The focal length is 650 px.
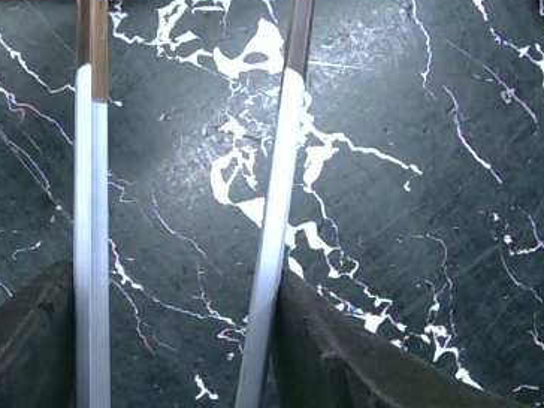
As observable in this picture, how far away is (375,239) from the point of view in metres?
0.29

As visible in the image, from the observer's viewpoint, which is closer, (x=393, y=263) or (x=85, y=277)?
(x=85, y=277)

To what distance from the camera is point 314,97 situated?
26.4cm

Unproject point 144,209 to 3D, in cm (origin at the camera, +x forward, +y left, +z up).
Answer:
(25.9, 5.2, -0.2)

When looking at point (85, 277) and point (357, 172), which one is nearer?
point (85, 277)

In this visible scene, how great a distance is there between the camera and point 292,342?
0.12 metres

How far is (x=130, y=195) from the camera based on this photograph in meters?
0.26

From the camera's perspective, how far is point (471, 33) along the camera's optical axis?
275mm

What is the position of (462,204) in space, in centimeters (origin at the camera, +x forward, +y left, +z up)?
(29.7, -8.2, 0.0)

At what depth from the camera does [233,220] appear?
27.1 cm

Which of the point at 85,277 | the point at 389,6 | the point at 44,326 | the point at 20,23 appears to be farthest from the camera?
the point at 389,6

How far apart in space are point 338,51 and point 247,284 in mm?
104

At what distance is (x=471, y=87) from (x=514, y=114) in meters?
0.03

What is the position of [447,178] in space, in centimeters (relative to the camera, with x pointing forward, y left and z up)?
(29.2, -7.4, 1.1)

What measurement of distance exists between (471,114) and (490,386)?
0.14 meters

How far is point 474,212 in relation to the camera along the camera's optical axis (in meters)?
0.30

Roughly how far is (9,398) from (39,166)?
0.17m

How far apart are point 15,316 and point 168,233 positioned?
16.1 centimetres

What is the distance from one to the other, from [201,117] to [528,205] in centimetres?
15.5

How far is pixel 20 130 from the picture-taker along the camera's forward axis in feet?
0.78

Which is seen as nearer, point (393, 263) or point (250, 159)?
point (250, 159)

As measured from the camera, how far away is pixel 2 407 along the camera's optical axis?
0.08 meters

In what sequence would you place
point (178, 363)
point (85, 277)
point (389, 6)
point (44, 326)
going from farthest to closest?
point (178, 363) → point (389, 6) → point (85, 277) → point (44, 326)
